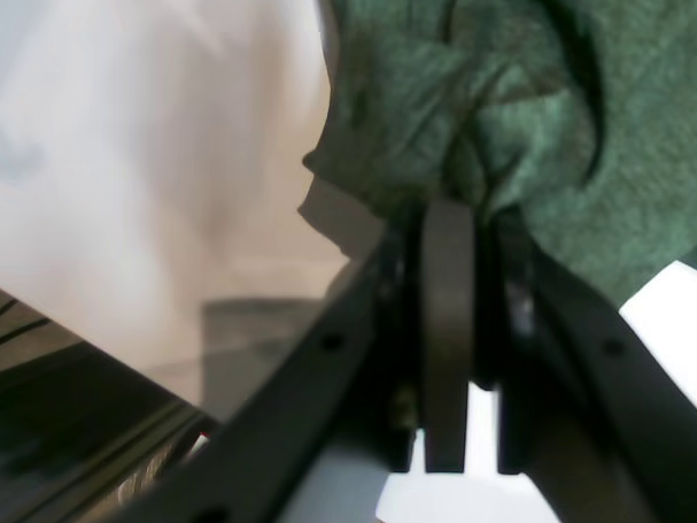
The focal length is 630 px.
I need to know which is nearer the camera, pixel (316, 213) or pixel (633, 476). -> pixel (633, 476)
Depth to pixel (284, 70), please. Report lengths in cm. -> 19.7 centimeters
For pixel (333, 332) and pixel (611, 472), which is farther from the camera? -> pixel (333, 332)
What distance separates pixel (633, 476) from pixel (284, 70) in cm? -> 16.6 centimeters
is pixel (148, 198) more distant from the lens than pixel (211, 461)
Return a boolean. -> true
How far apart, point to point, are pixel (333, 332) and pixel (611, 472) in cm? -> 4.1 centimeters
